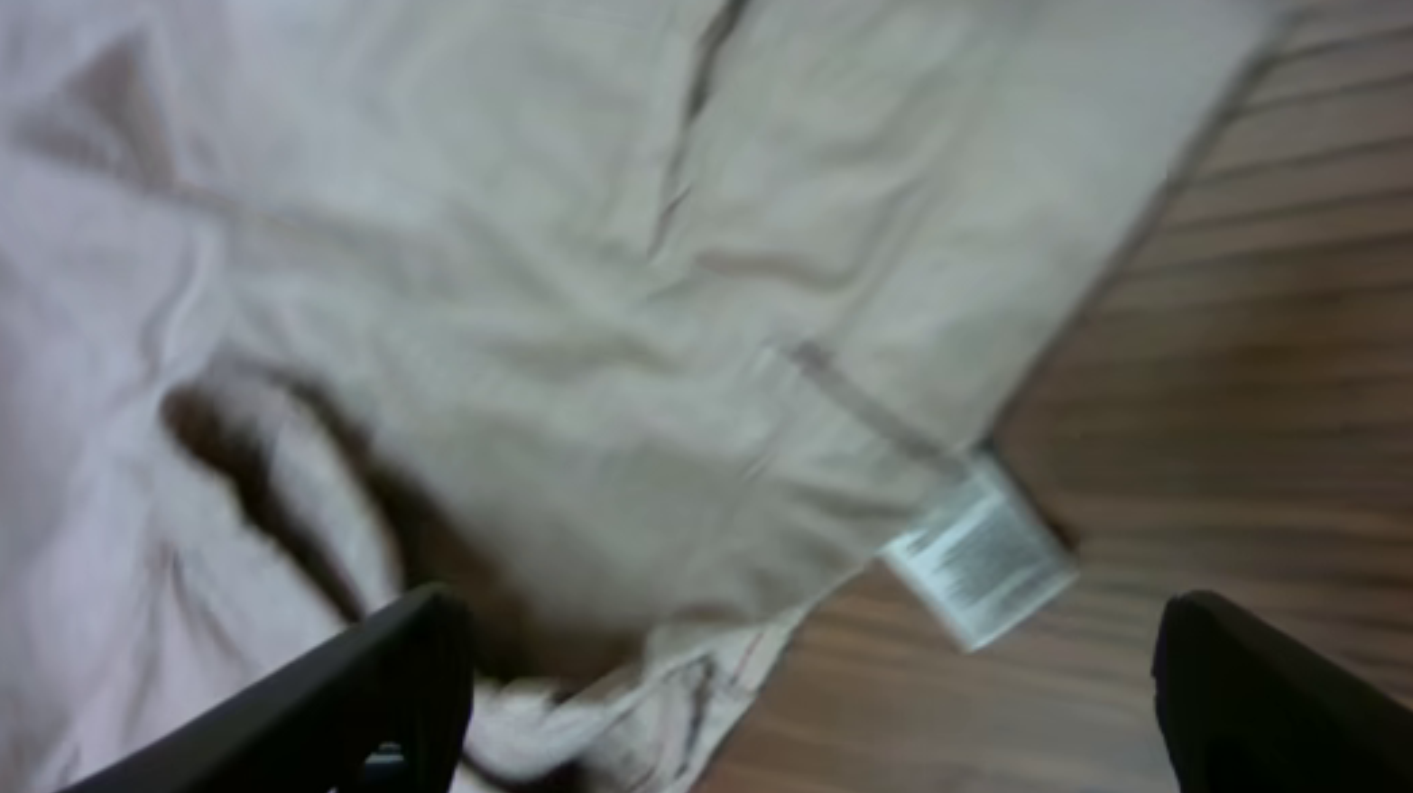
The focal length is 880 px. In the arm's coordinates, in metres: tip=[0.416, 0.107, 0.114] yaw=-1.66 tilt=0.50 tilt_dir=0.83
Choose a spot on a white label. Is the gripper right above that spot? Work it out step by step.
White label: at (986, 564)
Where the gripper would land: (1024, 403)
Gap right in the picture ≈ -0.007 m
Gap up in the picture ≈ -0.041 m
Picture right, in the arm's axes = (cos(yaw), sin(yaw)) = (cos(-1.66), sin(-1.66)) = (-0.089, -0.996)
Picture up, in the arm's axes = (-sin(yaw), cos(yaw)) = (0.996, -0.089)
Move = gap right × picture right + gap up × picture up = -0.007 × (-0.089, -0.996) + (-0.041) × (0.996, -0.089) = (-0.040, 0.011) m
Target = tip + move = (0.416, 0.107) + (-0.040, 0.011) = (0.376, 0.118) m
Distance to move = √((-0.040)² + 0.011²) = 0.041 m
Lined up (within 0.02 m)? 0.041 ≥ 0.02, so no
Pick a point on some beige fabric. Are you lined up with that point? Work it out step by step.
Beige fabric: at (577, 166)
Where the gripper would land: (1024, 403)
Gap right in the picture ≈ -0.126 m
Gap up in the picture ≈ 0.056 m
Picture right, in the arm's axes = (cos(yaw), sin(yaw)) = (cos(-1.66), sin(-1.66)) = (-0.089, -0.996)
Picture up, in the arm's axes = (-sin(yaw), cos(yaw)) = (0.996, -0.089)
Move = gap right × picture right + gap up × picture up = -0.126 × (-0.089, -0.996) + 0.056 × (0.996, -0.089) = (0.067, 0.121) m
Target = tip + move = (0.416, 0.107) + (0.067, 0.121) = (0.483, 0.228) m
Distance to move = √(0.067² + 0.121²) = 0.138 m
Lined up (within 0.02 m)? 0.138 ≥ 0.02, so no
